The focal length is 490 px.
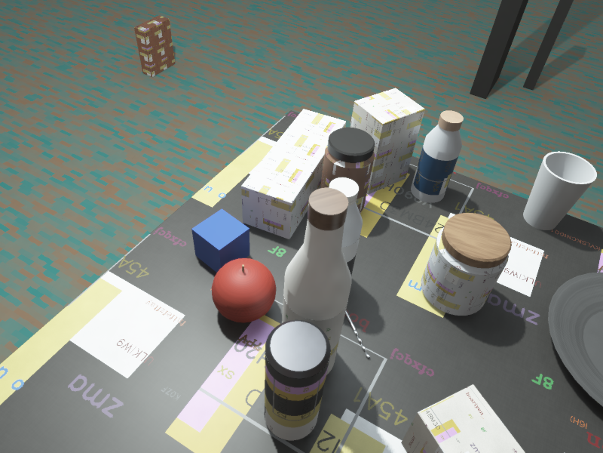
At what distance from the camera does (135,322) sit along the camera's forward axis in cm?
54.8

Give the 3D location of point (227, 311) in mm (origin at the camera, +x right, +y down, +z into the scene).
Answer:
(-80, 91, 520)

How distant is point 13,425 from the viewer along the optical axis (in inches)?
18.19

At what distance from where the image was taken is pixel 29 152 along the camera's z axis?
6.838 ft

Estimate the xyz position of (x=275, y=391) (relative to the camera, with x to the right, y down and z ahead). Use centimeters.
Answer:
(-2.2, 13.6, 40.2)

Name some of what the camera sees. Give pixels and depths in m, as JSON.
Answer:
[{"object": "bottle", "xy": [438, 158], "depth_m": 0.662}, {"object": "can", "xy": [295, 377], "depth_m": 0.373}, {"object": "jar", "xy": [349, 159], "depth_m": 0.607}, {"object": "box", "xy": [389, 134], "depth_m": 0.655}]

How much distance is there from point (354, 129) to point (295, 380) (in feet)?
1.207

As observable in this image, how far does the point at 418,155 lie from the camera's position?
7.347 ft

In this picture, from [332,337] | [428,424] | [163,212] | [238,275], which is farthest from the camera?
[163,212]

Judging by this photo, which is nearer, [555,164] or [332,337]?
[332,337]

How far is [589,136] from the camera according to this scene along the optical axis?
2435mm

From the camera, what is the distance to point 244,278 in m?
0.518

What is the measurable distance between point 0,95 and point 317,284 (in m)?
2.561

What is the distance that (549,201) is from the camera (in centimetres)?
65.2

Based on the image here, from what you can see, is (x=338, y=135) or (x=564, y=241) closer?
(x=338, y=135)

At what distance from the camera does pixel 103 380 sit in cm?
49.9

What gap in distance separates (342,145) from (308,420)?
0.330 m

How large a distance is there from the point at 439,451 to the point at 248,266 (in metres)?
0.257
